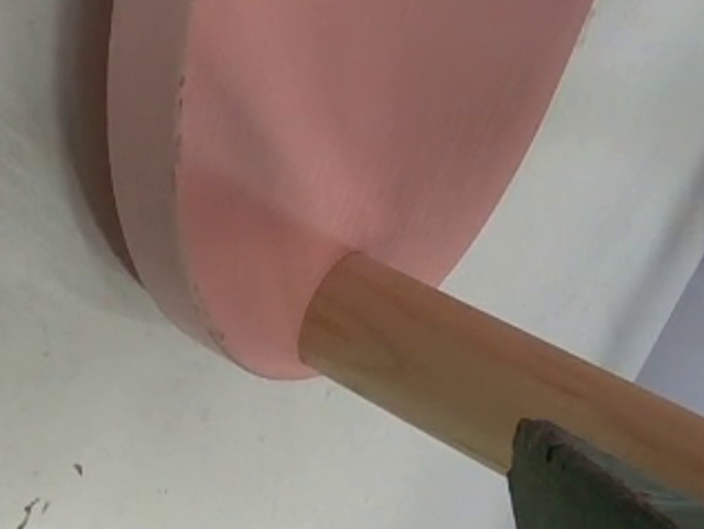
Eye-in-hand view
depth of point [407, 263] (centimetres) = 26.0
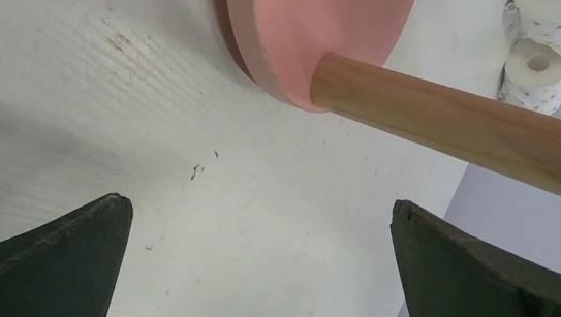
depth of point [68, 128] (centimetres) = 16.5
